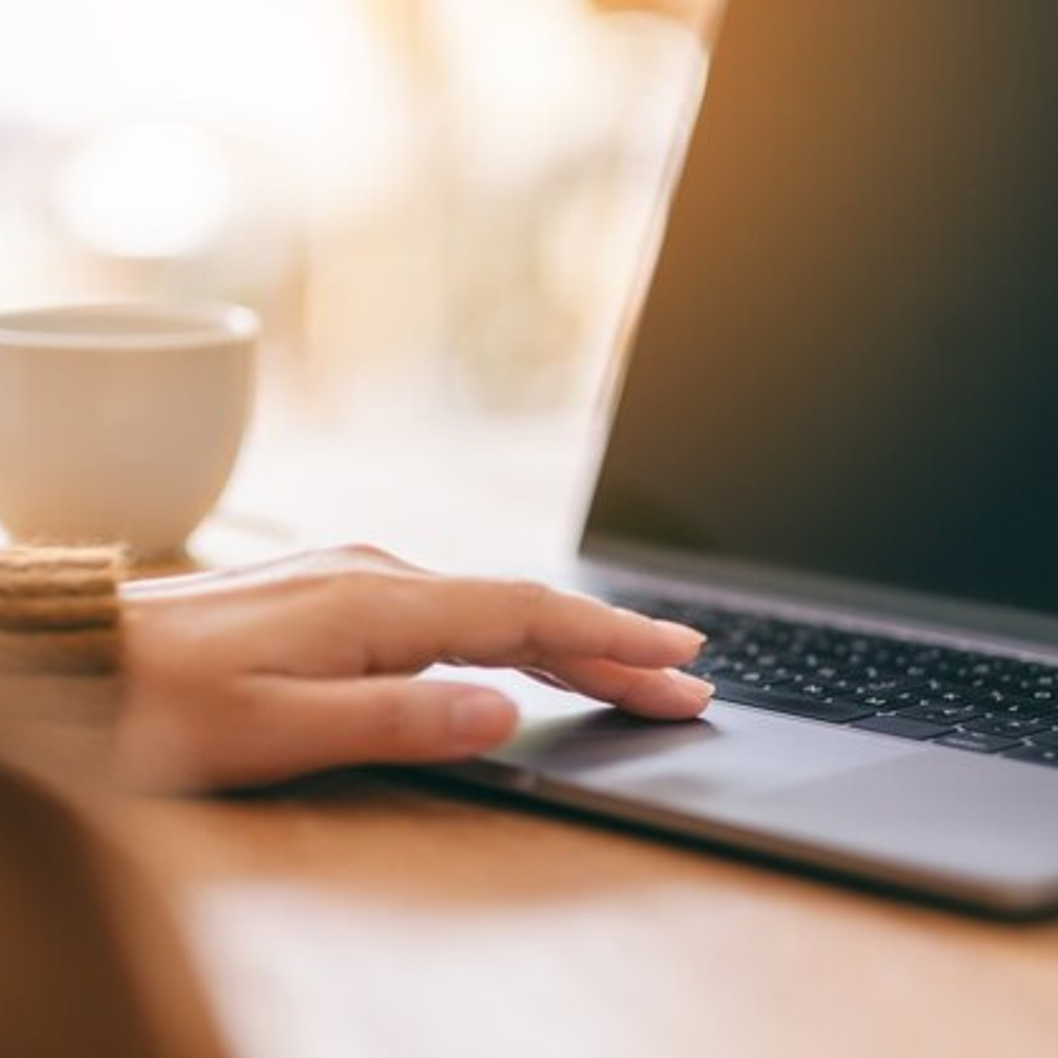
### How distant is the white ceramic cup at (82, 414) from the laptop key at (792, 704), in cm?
Around 27.5 cm.

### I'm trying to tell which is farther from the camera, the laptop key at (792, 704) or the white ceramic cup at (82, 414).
It's the white ceramic cup.

